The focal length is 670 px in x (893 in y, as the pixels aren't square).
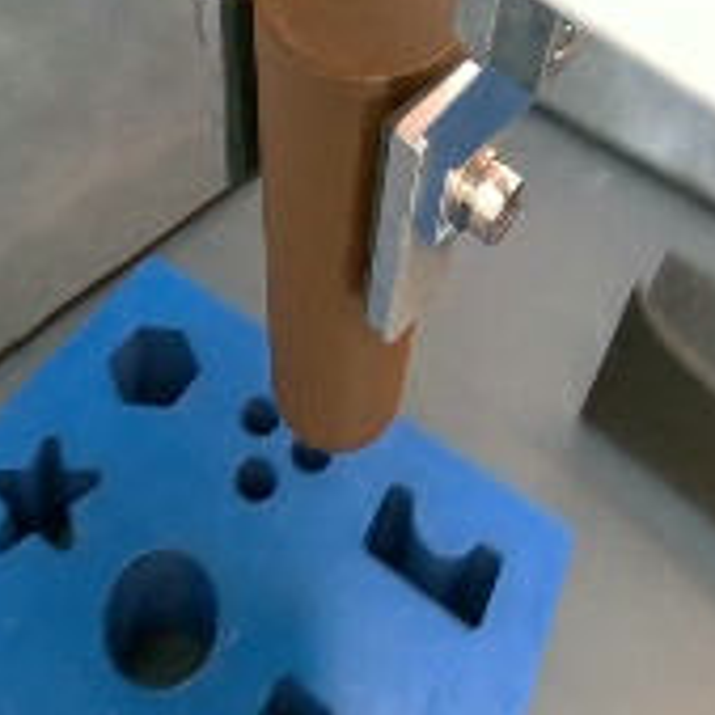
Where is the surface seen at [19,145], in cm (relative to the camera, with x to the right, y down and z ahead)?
(-19.5, -9.2, 36.2)

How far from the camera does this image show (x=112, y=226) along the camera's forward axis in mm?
401

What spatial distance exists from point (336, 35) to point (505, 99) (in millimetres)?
33

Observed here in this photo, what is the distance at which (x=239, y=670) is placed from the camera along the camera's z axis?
0.762 ft

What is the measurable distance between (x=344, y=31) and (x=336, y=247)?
0.034 meters

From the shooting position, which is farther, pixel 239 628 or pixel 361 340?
pixel 239 628

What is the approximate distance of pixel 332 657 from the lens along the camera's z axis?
24.1cm

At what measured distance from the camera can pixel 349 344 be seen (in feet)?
0.540

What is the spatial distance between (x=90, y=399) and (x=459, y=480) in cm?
16.5

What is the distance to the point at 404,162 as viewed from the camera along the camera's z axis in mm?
116

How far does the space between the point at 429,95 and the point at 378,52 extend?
0.45 inches

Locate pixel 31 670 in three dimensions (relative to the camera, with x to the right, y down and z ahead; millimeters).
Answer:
(-114, 82, 219)

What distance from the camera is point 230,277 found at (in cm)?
42.2

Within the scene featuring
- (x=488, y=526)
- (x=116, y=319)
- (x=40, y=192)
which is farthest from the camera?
(x=40, y=192)

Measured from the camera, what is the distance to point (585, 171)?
54.8 centimetres

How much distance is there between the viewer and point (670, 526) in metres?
0.365

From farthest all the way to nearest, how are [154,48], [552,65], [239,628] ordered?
[154,48]
[239,628]
[552,65]

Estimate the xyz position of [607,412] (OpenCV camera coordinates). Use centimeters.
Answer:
(13.7, 2.3, 38.5)

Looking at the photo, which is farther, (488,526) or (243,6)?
(488,526)

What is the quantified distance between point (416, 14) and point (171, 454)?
0.194 metres

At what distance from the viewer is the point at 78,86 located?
0.387 meters

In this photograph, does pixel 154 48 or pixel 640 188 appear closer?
pixel 154 48

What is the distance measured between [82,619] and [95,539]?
26 mm
